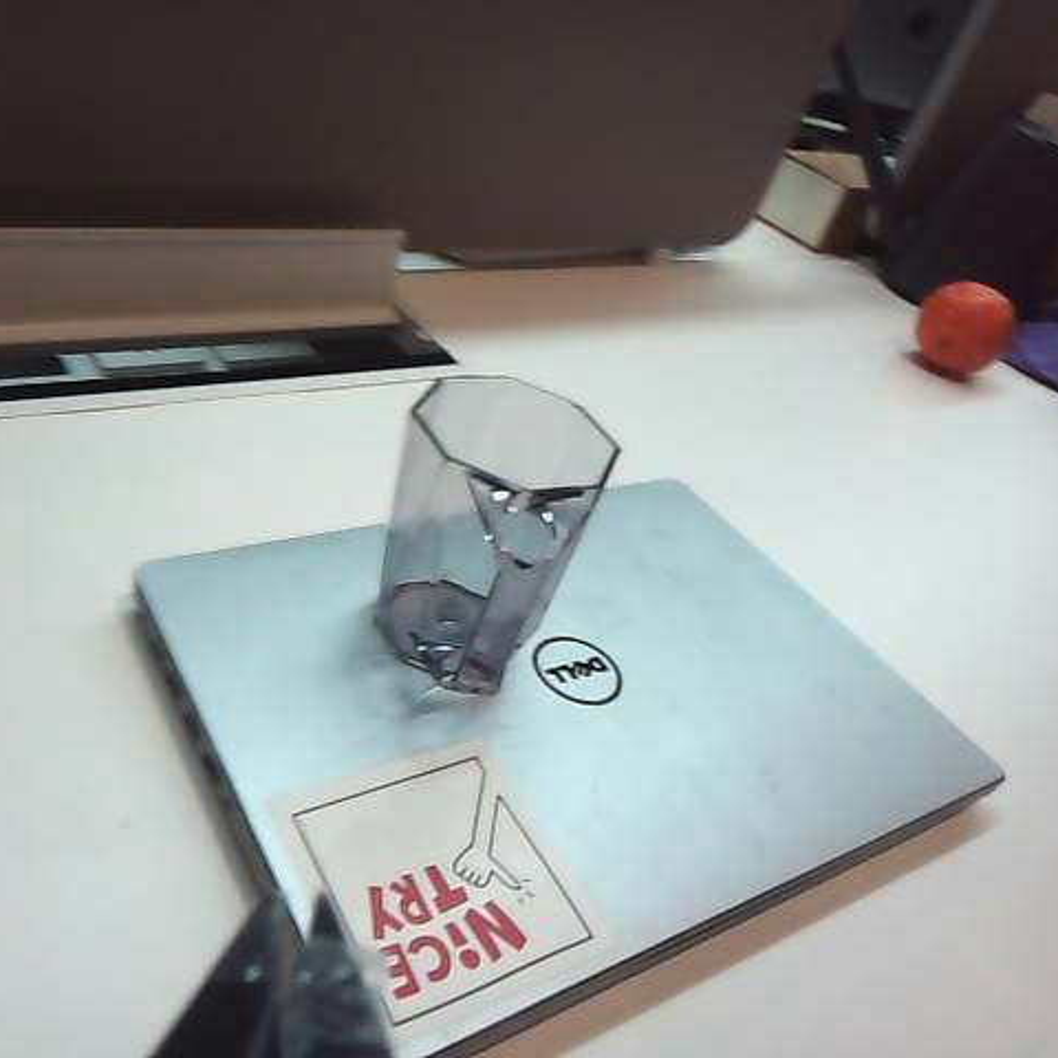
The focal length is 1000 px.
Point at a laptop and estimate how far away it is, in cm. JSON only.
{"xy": [728, 726], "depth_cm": 42.6}
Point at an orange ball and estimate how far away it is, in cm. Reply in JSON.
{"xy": [964, 327], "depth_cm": 84.3}
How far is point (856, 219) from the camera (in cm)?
107.7
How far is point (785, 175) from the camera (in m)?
1.118
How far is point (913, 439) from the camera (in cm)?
74.9
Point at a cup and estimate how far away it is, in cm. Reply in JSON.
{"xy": [492, 532], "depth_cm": 35.1}
